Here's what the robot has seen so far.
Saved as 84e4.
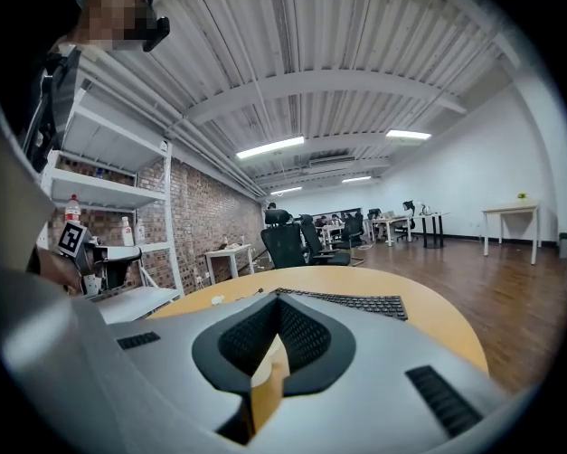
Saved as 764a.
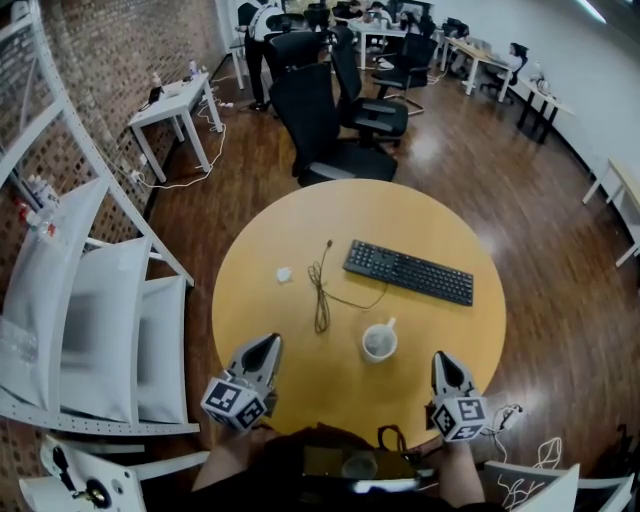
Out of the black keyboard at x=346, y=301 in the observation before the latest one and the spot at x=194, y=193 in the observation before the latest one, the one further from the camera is the spot at x=194, y=193 in the observation before the latest one.
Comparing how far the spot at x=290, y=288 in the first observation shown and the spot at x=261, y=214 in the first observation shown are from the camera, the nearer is the spot at x=290, y=288 in the first observation shown.
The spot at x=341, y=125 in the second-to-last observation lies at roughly 230cm from the camera.
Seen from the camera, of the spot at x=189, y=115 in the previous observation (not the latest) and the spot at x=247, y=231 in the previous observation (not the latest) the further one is the spot at x=247, y=231 in the previous observation (not the latest).
